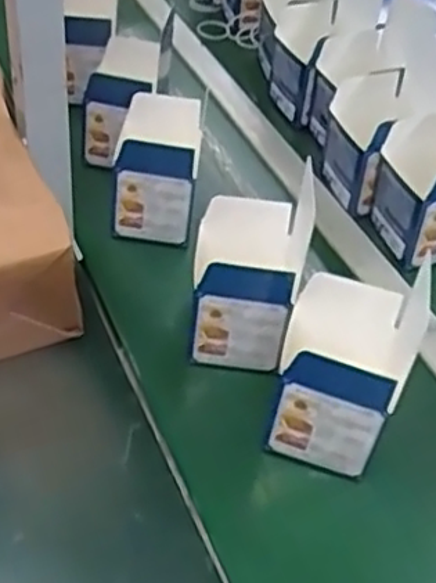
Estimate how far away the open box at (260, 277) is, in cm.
71.1
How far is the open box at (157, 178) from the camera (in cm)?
83.4
